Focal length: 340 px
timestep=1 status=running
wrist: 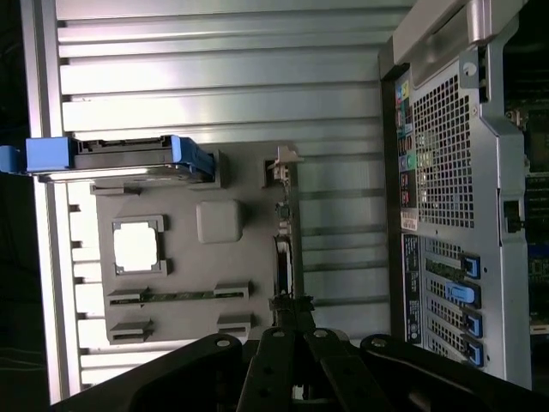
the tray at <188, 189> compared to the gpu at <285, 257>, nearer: the gpu
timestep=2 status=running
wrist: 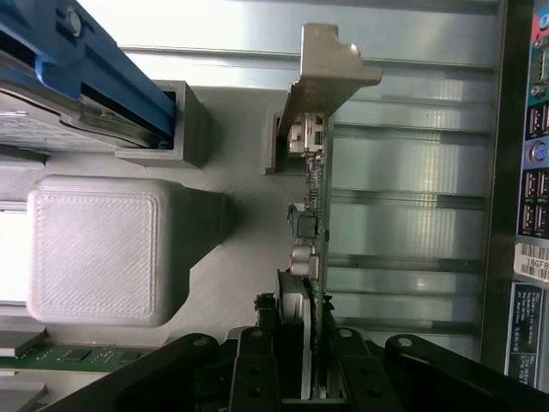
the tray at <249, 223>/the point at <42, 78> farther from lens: the tray at <249, 223>
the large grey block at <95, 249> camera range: 6.1cm
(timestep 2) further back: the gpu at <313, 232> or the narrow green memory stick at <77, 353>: the narrow green memory stick
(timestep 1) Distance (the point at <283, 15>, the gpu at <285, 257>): 26.2cm
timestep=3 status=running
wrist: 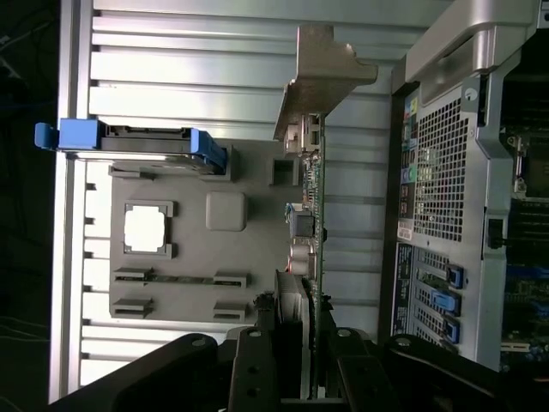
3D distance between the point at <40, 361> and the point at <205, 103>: 141.7cm
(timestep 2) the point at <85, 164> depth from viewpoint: 20.0cm
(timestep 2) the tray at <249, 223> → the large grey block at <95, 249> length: 14.3cm
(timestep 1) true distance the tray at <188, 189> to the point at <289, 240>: 12.1cm
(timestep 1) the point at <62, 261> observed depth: 37.0cm
